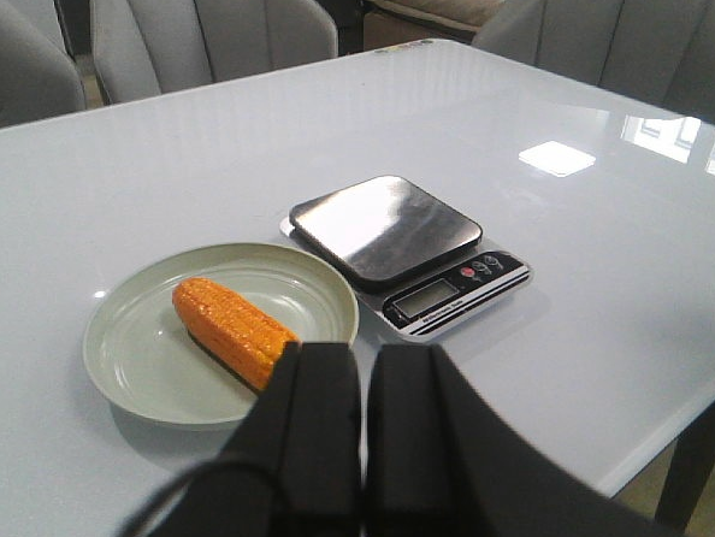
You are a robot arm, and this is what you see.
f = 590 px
Q1. How far away does the spot at (421, 195) sit from the point where this was shot, in mm?
A1. 577 mm

Q2. In three-dimensional space, how far apart are the spot at (344, 58) and the spot at (165, 105), in mm?
A2. 349 mm

Q3. Depth-wise, the spot at (165, 105) or the spot at (202, 265): which comes first?
A3. the spot at (202, 265)

